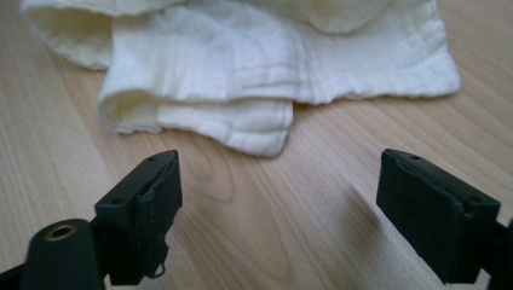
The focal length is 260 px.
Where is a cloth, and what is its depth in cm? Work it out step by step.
Position in the image: (212, 62)
Endpoints: (105, 78), (459, 78)
Size in pixels = 459 - 105 = 354 px
True size ≈ 17.4 cm
Distance from the camera = focal length * true size / size in pixels = 260 * 17.4 / 354 = 12.8 cm
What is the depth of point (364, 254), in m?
0.099
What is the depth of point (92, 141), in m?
0.122
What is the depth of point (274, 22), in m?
0.128
